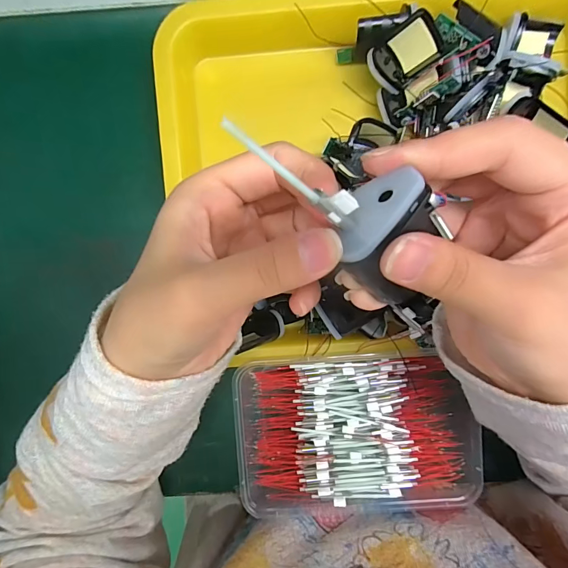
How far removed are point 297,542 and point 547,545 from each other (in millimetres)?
160

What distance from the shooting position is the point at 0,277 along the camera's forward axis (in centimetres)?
31.9

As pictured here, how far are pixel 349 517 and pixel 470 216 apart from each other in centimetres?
22.2

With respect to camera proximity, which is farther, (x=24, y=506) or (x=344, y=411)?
(x=344, y=411)

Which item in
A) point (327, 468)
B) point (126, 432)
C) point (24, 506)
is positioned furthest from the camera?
point (327, 468)

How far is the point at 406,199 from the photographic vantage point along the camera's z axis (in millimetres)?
118

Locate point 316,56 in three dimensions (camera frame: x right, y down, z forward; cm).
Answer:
(2.5, -17.7, 31.3)

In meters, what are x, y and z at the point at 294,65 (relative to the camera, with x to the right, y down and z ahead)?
(0.008, -0.172, 0.316)

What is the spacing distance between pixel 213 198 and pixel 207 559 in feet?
0.816

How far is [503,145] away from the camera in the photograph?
119 millimetres

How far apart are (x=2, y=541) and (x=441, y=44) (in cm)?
42.2

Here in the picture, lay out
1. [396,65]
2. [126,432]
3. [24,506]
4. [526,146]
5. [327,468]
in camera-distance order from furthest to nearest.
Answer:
[396,65] > [327,468] > [24,506] > [126,432] > [526,146]

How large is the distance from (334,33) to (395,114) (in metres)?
0.074

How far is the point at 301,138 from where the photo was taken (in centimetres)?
32.6

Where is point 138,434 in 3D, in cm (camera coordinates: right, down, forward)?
(-6.7, 7.0, 16.9)

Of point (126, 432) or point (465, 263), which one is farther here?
point (126, 432)

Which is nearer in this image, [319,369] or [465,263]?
[465,263]

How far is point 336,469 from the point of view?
0.266 metres

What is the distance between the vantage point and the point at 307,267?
0.125 metres

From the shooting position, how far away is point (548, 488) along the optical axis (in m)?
0.252

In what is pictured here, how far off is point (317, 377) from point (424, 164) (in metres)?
0.180

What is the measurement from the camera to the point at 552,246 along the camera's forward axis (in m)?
0.129

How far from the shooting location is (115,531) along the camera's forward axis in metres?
0.230
